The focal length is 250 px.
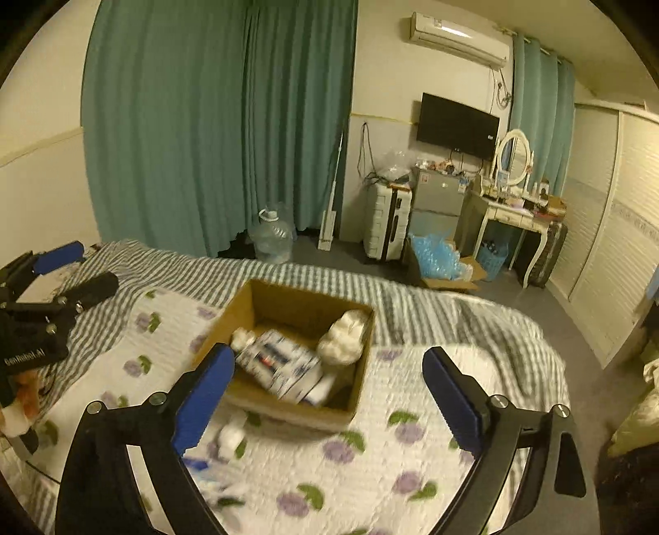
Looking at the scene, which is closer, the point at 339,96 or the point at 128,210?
the point at 128,210

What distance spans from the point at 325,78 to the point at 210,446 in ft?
7.370

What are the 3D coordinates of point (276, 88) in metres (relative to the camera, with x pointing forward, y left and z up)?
(1.632, 0.432, 1.533)

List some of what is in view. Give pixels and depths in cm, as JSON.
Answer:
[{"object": "cardboard box", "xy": [297, 296], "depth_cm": 40.6}, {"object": "small white ball", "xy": [243, 338], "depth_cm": 36.7}, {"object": "blue-white tissue pack", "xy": [280, 362], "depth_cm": 33.6}, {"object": "white floral quilt", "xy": [371, 473], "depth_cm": 27.4}]

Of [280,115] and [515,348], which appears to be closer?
[515,348]

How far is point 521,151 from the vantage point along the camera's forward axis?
5.002 feet

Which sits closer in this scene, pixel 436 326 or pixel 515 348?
pixel 515 348

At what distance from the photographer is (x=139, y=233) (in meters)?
0.966

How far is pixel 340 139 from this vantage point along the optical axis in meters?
1.874

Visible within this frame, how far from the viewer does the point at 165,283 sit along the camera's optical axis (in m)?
0.538

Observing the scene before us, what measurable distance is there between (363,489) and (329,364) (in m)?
0.197

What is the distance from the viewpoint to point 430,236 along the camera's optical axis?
156.8cm

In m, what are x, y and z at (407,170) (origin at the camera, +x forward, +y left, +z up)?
(1.631, -0.550, 0.749)

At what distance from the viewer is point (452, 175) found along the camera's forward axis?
156.3 cm

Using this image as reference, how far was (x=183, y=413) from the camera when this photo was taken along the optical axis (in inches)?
2.47

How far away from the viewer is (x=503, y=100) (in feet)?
4.531

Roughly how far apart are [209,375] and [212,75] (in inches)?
73.50

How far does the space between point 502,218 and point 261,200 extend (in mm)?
2034
